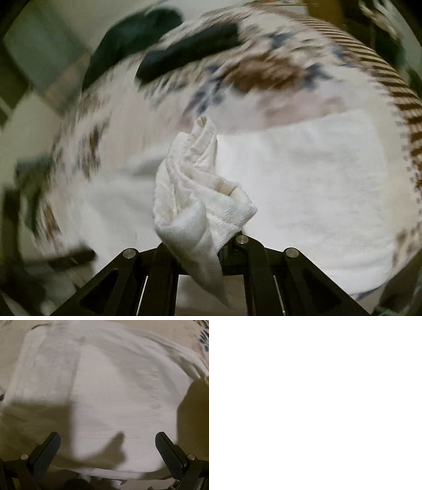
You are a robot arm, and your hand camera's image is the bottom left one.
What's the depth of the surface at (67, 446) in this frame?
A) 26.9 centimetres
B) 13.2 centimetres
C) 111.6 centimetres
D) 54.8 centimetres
B) 13.2 centimetres
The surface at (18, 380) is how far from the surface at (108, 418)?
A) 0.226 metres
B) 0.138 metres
B) 0.138 metres
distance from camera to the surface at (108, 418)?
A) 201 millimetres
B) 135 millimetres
B) 135 millimetres
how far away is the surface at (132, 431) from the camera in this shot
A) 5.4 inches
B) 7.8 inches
A) 5.4 inches
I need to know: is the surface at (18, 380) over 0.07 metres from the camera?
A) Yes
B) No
A) Yes
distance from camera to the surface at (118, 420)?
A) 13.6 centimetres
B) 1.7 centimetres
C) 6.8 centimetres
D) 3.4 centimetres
A) 13.6 centimetres
